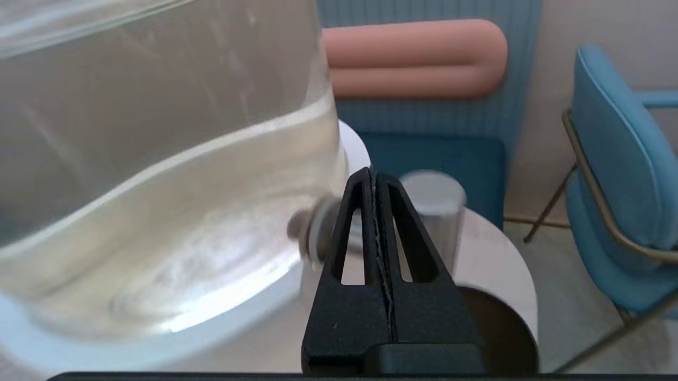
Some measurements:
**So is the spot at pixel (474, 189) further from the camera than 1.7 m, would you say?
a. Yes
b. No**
b. No

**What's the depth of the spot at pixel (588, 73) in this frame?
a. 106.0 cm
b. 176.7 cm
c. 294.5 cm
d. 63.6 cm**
d. 63.6 cm

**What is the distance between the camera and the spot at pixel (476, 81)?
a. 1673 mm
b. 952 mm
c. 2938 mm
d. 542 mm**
b. 952 mm

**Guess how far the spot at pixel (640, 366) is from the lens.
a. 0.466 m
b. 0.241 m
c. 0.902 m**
c. 0.902 m

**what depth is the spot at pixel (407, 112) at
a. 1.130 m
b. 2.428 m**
a. 1.130 m

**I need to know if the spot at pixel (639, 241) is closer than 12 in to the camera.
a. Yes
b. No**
b. No

